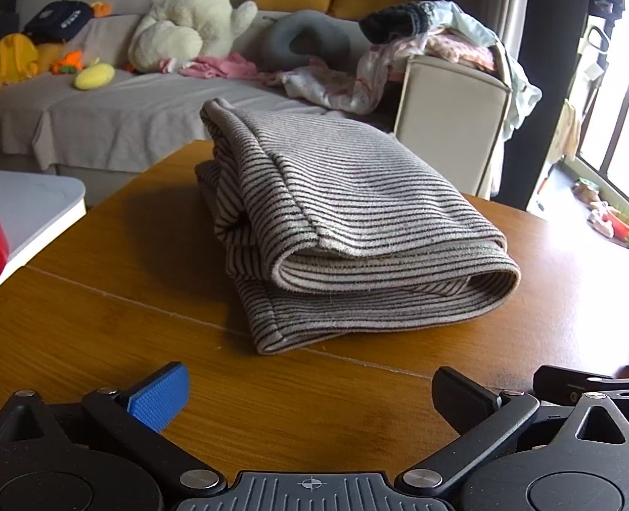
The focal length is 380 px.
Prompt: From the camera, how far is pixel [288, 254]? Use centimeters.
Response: 15.8 centimeters

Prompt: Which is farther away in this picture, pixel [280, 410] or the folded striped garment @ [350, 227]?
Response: the folded striped garment @ [350, 227]

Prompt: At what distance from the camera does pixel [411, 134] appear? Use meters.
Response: 0.814 meters

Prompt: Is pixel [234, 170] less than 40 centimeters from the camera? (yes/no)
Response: yes

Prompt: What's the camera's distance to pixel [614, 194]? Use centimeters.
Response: 236.3 centimeters

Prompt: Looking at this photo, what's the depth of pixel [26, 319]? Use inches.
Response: 6.3 inches

